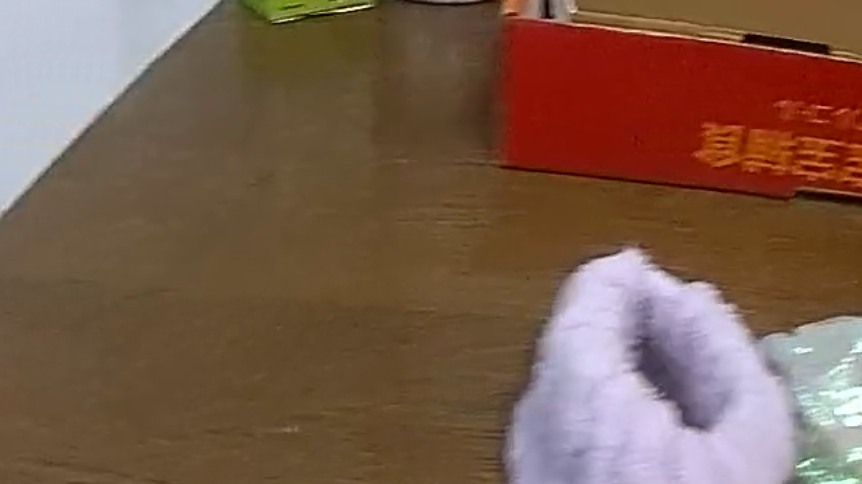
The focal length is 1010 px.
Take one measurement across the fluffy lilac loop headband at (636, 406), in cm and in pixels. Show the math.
Physical size ≈ 7.4 cm
Edges: (509, 427), (783, 384)
Size in pixels = √((783 - 509)² + (427 - 384)²) = 277 px
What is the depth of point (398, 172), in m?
0.442
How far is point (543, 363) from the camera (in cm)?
25.2
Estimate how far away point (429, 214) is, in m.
0.412
